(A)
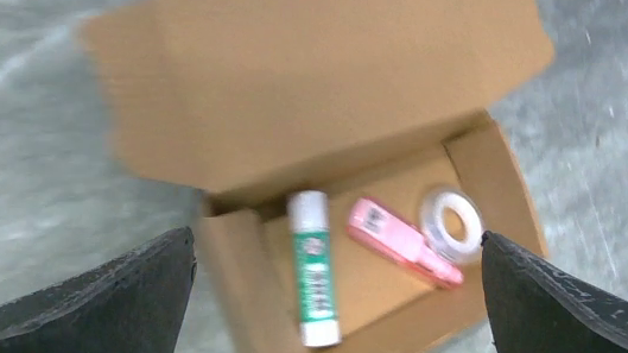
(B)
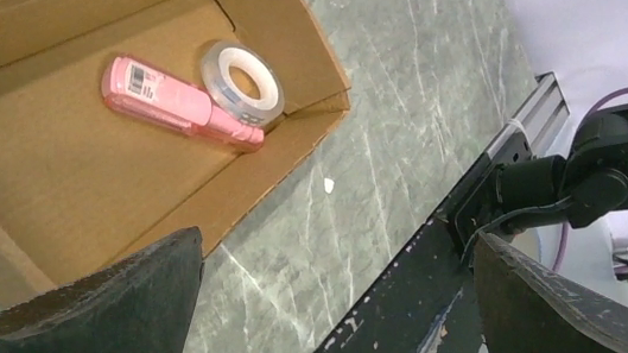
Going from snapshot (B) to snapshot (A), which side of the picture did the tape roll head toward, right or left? right
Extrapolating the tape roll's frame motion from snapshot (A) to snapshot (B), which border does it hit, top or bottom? top
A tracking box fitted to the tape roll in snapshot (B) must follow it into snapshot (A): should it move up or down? down
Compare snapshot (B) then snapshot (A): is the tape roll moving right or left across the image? right
